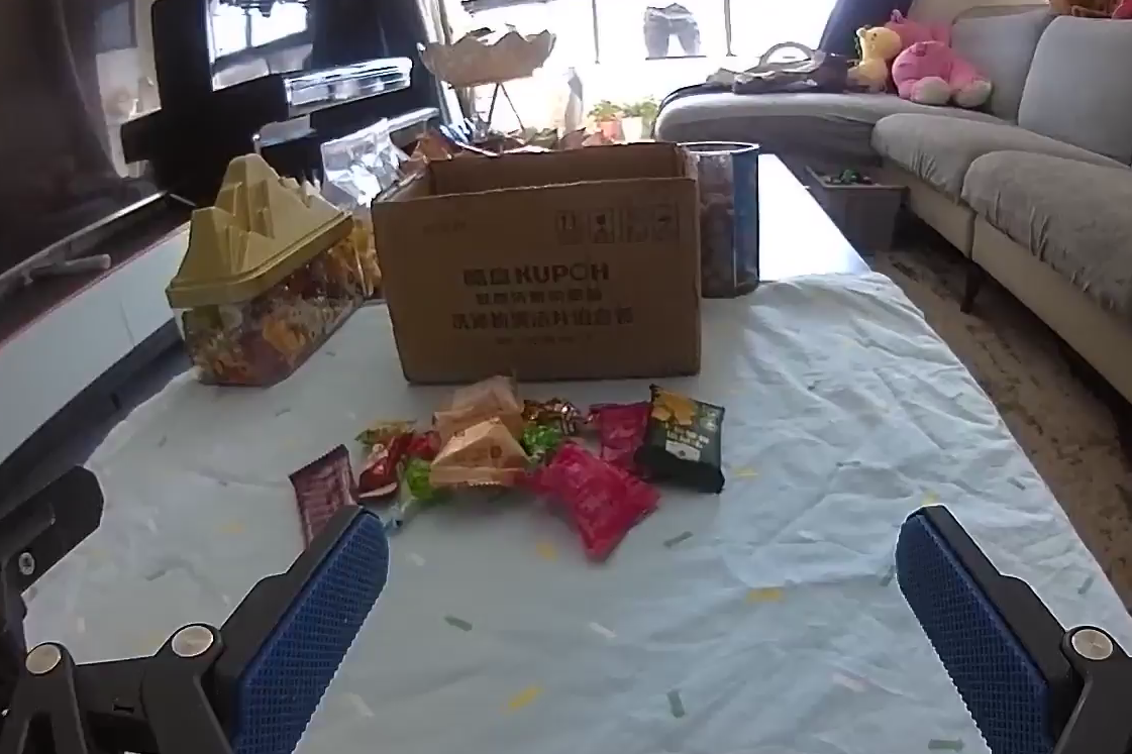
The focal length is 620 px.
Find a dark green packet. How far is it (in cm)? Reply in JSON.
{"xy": [681, 450], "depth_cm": 34.3}
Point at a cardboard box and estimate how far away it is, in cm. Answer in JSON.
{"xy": [518, 263], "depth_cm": 42.0}
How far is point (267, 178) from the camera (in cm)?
50.3
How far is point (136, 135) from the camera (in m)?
1.526
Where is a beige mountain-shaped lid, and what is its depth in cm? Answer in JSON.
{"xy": [266, 227], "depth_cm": 48.6}
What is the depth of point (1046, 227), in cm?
94.1
